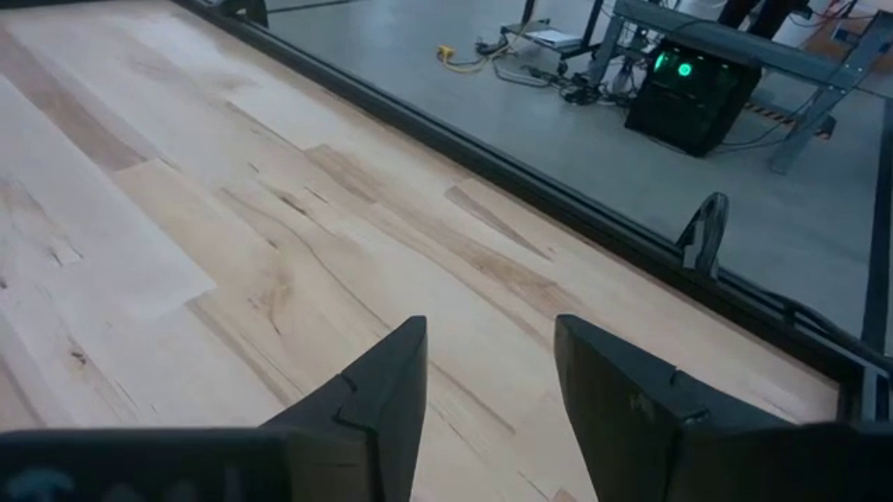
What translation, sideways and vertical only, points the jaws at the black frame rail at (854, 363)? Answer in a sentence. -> It needs 9.6 inches to the right and 4.3 inches down.
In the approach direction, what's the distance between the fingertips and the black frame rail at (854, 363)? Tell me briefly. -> About 5.7 inches, forward only.
